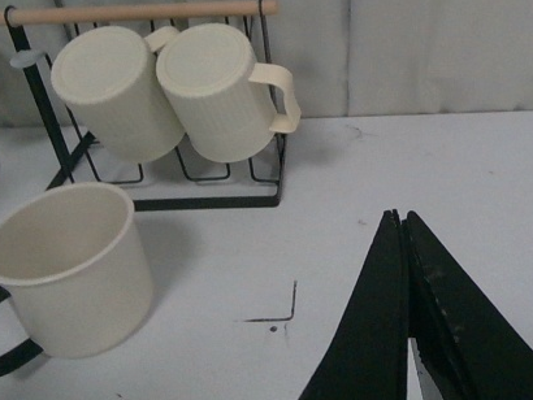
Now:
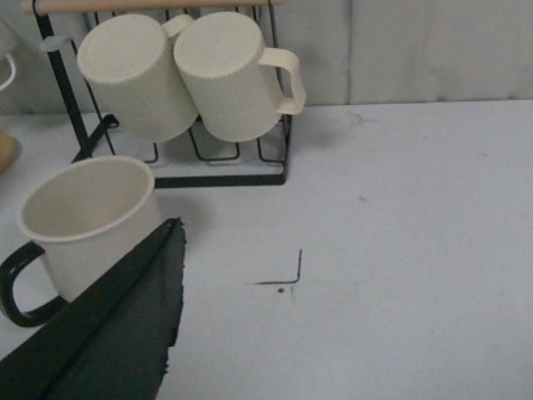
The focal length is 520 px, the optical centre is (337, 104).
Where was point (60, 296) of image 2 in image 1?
[30, 339]
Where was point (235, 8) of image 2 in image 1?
[225, 18]
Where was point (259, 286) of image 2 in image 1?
[249, 324]
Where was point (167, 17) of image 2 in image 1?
[151, 28]
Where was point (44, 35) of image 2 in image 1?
[18, 48]
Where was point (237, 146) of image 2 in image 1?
[227, 166]
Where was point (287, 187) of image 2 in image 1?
[281, 209]
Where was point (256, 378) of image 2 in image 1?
out of view
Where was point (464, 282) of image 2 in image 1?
hidden
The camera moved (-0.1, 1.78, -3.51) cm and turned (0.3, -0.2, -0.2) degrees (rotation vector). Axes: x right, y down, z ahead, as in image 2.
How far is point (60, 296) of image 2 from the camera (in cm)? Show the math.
In image 1: (30, 339)
Lens distortion: small
Without the rotation = (30, 339) rotated by (-0.3, 0.2, 0.2) degrees = (31, 341)
Disparity in y = 341 - 296 = 45 px
Pixels from centre = 341 - 104 = 237 px
Depth = (focal length * move down - pixels from centre * move ahead) / disparity = (520 * 1.78 - 237 * (-3.51)) / 45 = (925.6 - (-831.87)) / 45 = 1757.47 / 45 = 39.1 cm
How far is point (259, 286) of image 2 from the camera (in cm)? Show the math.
In image 1: (249, 324)
Lens distortion: small
Without the rotation = (249, 324) rotated by (-0.3, 0.2, 0.2) degrees = (250, 327)
Disparity in y = 327 - 286 = 41 px
Pixels from centre = 327 - 104 = 223 px
Depth = (focal length * move down - pixels from centre * move ahead) / disparity = (520 * 1.78 - 223 * (-3.51)) / 41 = (925.6 - (-782.73)) / 41 = 1708.33 / 41 = 41.7 cm
